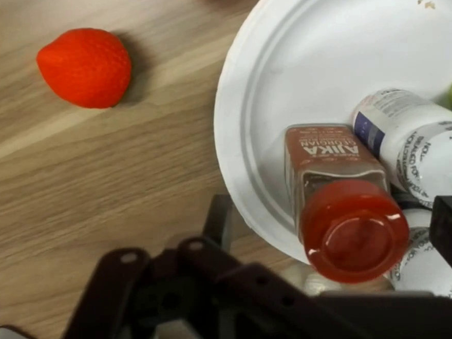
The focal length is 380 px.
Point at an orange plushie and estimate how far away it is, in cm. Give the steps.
Position in the image: (85, 70)
Opposite edges: (55, 93), (123, 44)
Apparent size = sqrt((123 - 55)**2 + (93 - 44)**2) = 84 px
Physical size ~ 4.4 cm
Depth = focal length * physical size / apparent size = 380 * 4.4 / 84 = 19.9 cm
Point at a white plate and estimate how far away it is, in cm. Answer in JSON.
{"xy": [373, 40], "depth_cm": 22.8}
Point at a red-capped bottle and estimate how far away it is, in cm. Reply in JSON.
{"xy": [345, 200], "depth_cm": 14.8}
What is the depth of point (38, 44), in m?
0.229
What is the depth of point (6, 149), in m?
0.253
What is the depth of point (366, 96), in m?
0.240
